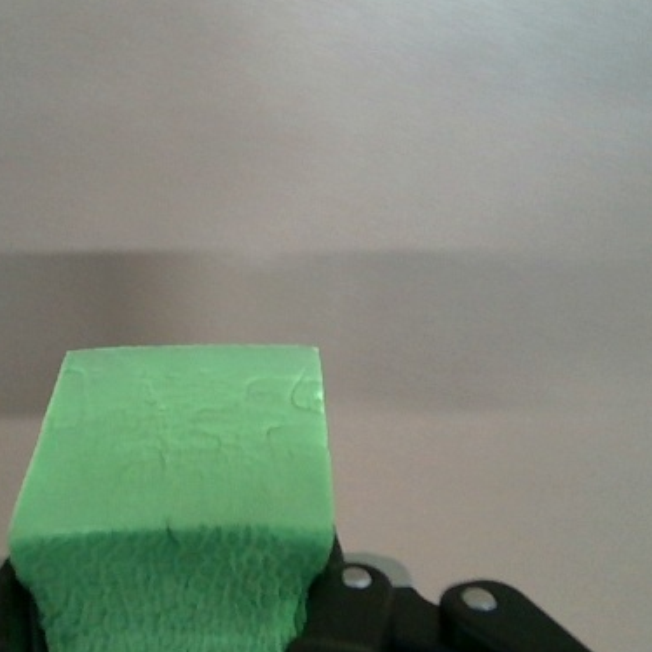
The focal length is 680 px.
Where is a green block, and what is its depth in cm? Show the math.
Location: (171, 523)
Endpoints: (18, 503), (332, 503)
Span in the image = 332 - 18 = 314 px
Actual span ≈ 5.5 cm
Distance = focal length · actual span / span in the image = 680 · 5.5 / 314 = 11.9 cm
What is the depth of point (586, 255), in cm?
25.8
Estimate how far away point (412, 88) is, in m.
0.23
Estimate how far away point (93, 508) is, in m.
0.12
